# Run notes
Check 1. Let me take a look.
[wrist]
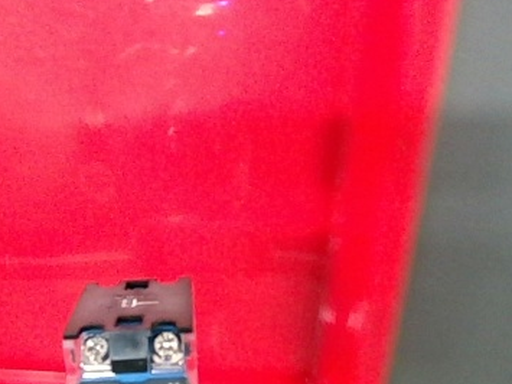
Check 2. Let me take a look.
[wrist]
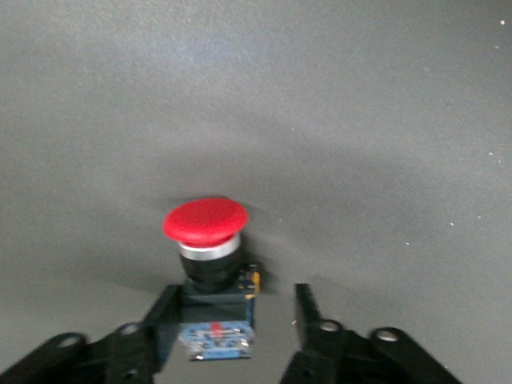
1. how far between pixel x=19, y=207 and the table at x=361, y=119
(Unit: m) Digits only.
0.181
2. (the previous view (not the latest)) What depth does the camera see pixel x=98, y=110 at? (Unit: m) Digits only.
0.236
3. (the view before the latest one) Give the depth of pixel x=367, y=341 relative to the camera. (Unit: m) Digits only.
0.256
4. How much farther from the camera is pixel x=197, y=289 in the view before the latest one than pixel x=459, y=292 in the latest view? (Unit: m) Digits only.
0.093
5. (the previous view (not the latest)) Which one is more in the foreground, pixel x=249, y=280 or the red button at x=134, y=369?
red button at x=134, y=369
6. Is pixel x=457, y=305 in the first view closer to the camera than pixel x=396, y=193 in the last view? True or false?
False.
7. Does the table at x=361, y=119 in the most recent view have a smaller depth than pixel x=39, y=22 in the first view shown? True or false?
True.
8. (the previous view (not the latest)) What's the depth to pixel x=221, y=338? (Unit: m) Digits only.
0.275
